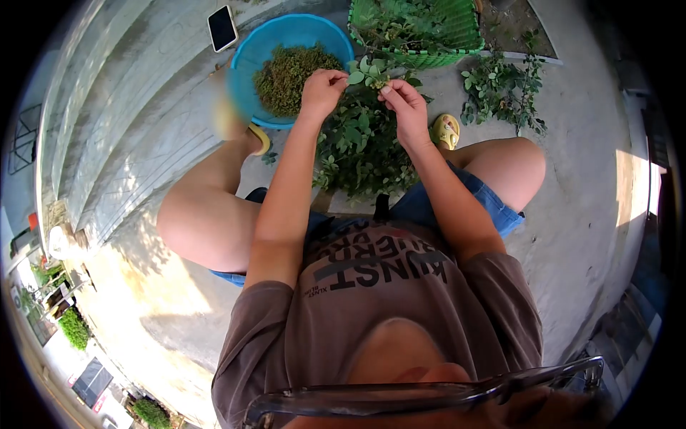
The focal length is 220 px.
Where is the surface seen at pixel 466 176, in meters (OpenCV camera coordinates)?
(0.249, -0.092, 0.372)

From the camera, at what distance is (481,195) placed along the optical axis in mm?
338

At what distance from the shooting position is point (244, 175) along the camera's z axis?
0.869 m

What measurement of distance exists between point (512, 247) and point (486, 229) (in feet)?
3.009

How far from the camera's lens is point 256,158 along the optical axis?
0.793 m

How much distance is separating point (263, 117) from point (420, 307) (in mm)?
620

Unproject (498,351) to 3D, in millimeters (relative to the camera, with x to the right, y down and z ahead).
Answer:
(156, 125, 145)

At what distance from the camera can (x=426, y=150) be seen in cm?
32.0

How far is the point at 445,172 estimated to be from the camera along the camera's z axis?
1.059 feet

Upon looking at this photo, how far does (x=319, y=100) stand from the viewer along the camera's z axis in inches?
12.06

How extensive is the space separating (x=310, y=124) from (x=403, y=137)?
0.155m

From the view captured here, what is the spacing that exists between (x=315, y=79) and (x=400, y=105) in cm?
14.6

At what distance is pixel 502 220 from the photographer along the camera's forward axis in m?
0.322

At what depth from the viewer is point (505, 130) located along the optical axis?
0.671 meters

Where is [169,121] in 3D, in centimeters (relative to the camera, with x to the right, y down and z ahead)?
(-69.3, -42.1, 63.5)

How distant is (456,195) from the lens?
0.319m

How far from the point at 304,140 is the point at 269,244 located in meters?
0.163
